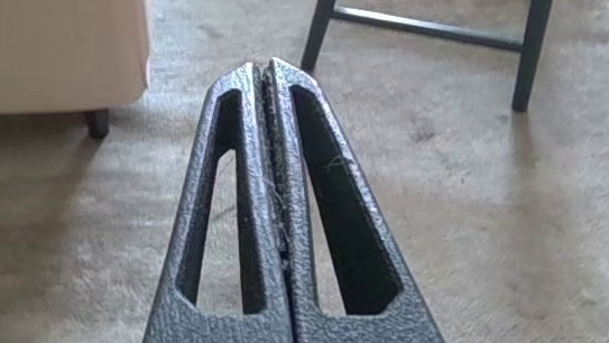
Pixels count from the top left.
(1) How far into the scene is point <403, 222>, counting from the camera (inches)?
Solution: 44.8 in
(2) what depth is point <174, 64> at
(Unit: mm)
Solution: 1301 mm
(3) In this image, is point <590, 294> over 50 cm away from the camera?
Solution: yes
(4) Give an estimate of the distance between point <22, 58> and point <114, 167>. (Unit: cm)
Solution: 26.7 cm
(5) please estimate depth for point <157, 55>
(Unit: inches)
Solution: 51.5 in
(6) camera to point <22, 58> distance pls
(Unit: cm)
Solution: 94.7 cm
